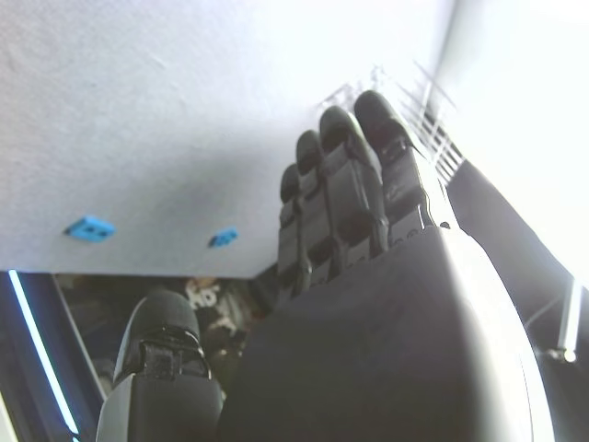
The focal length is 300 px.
Which has more distance from the camera: the spot at (331, 29) or the spot at (105, 250)? -> spot at (105, 250)
Order the spot at (119, 99) and the spot at (515, 55) by distance to the camera: which is closest? -> spot at (119, 99)
Please report the distance between the lens and the spot at (89, 97). (in inches) A rough figure will do. -> 9
